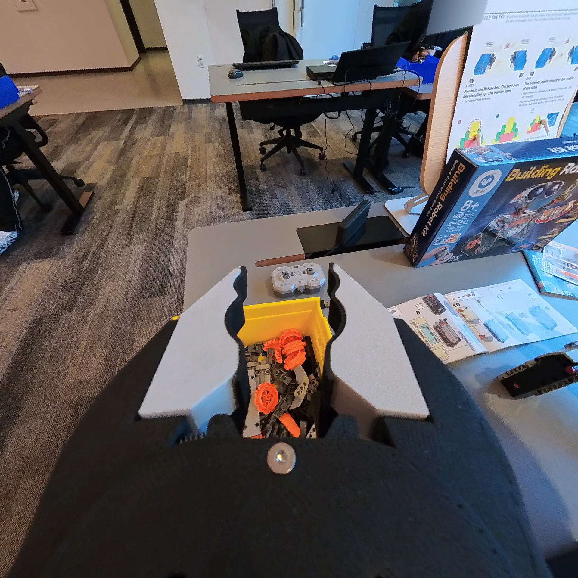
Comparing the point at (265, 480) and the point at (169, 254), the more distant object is the point at (169, 254).
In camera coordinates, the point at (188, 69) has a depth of 3.36 metres.
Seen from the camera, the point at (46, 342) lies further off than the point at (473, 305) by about 0.75 metres.
